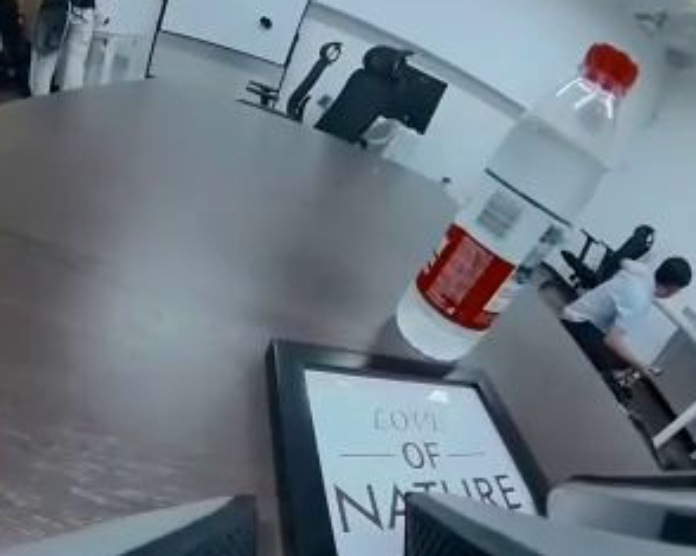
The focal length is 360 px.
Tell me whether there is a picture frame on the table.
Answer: Yes, there is a black picture frame on the table.
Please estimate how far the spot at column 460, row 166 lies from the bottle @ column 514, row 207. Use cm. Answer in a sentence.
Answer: The bottle @ column 514, row 207 lies at a distance from the spot at column 460, row 166 of about 401 cm.
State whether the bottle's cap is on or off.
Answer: On
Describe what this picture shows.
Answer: A tilted view of an office shows a clear bottle with a red cap and a black-framed sign on a table, with office chairs and people in the background.
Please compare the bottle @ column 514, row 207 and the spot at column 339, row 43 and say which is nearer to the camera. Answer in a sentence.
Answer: Between the bottle @ column 514, row 207 and the spot at column 339, row 43, the one that comes first in depth is the bottle @ column 514, row 207.
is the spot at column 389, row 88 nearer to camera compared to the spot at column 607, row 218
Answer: Yes
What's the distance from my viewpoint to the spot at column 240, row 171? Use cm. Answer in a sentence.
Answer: The z-distance from the camera to the spot at column 240, row 171 is 42 cm.
